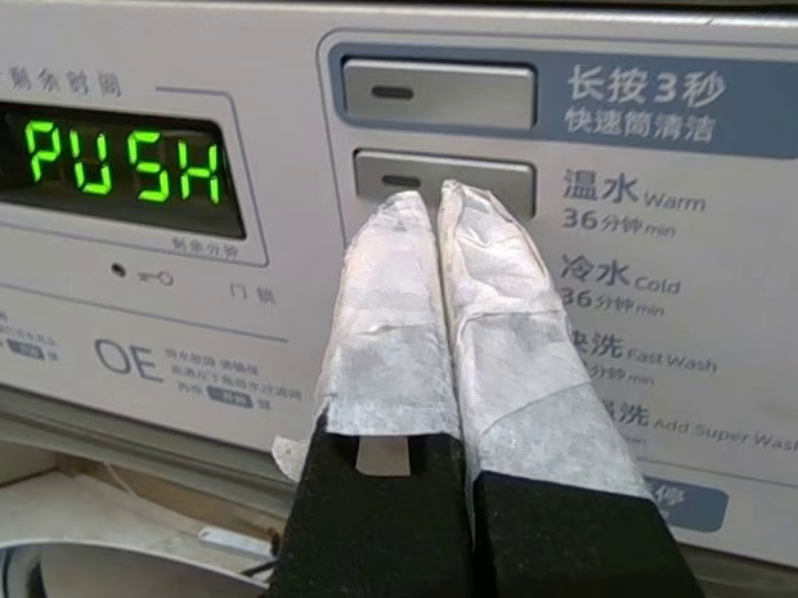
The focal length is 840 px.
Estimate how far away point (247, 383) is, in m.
0.186
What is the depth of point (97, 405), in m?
0.215
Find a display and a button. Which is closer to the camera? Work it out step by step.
Display: pixel (95, 162), depth ≈ 16.4 cm
Button: pixel (398, 91), depth ≈ 12.8 cm
Depths: 12.8 < 16.4
Closer: button
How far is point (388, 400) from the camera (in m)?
0.091
